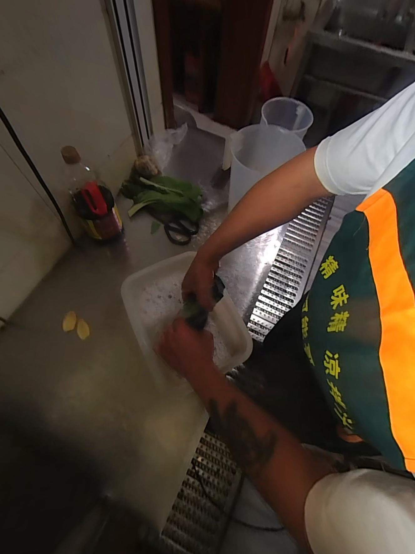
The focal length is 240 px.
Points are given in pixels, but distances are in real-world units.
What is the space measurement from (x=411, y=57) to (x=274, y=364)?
6.483ft

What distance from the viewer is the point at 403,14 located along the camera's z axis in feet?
5.231

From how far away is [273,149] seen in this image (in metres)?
0.692

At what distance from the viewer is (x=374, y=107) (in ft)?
5.138

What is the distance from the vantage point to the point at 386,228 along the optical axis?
10.53 inches

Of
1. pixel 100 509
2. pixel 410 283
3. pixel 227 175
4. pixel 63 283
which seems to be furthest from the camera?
pixel 227 175

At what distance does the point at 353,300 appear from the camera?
12.21 inches

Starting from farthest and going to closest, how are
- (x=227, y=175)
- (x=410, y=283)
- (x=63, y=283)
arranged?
(x=227, y=175), (x=63, y=283), (x=410, y=283)

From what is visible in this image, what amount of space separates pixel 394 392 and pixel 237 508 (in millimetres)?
1340

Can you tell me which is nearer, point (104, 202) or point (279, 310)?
point (104, 202)

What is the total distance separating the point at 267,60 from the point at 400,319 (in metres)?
2.484

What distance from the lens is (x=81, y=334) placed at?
64.8cm

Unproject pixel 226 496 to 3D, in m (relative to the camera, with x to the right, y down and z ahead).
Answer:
(0.085, 1.007, 1.117)

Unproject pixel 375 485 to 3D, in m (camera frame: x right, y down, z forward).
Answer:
(0.155, 0.192, 0.225)

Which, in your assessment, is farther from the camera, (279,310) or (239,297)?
(279,310)

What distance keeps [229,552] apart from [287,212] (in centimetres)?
145.8

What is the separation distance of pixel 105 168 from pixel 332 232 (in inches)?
67.22

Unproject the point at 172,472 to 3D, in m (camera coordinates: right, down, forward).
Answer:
(-0.081, 0.453, 0.563)

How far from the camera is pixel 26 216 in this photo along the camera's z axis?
2.012 feet

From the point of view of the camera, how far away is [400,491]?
0.211m

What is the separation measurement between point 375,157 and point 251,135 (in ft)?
1.543

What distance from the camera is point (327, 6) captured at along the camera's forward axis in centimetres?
155.5

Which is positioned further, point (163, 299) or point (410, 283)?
point (163, 299)
